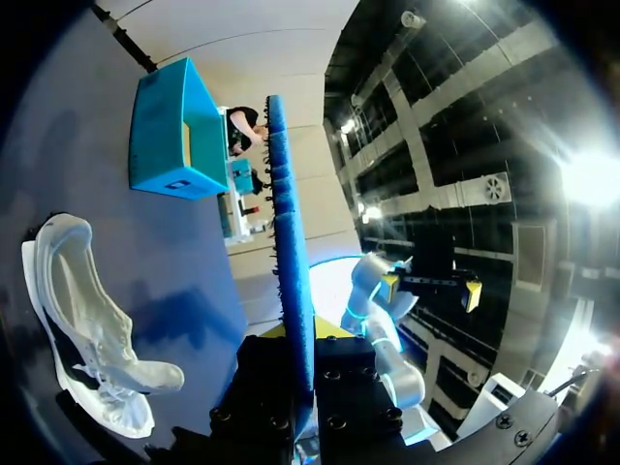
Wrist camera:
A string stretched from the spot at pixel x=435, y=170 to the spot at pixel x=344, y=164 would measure 3.3 m.
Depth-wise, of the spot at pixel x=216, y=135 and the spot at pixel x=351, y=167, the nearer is the spot at pixel x=216, y=135.
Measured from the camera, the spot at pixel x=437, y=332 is 4.0 m away.
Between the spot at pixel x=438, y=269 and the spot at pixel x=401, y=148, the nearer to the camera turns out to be the spot at pixel x=438, y=269.
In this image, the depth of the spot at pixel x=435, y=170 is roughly 3.4 m.
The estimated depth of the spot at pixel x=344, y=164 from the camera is 6.2 m.
